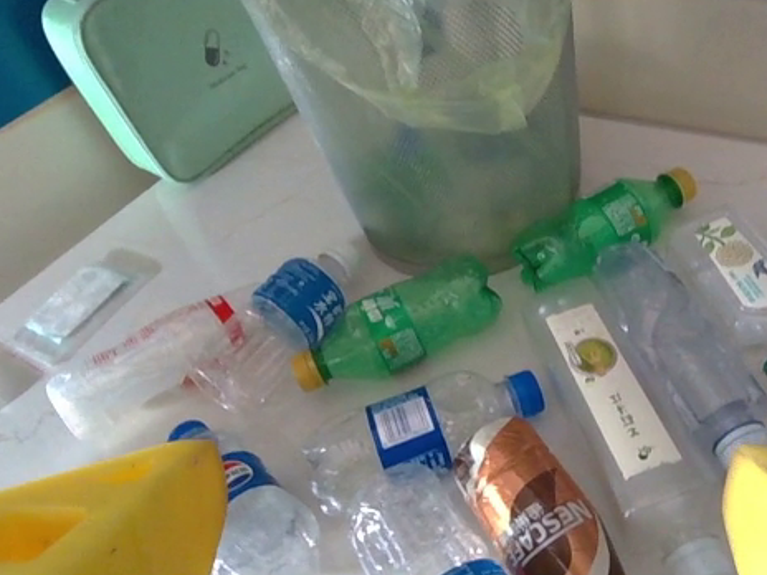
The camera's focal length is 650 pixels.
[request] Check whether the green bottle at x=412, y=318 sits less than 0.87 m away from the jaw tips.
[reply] yes
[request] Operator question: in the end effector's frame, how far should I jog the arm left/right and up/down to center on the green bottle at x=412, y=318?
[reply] left 0.043 m, down 0.186 m
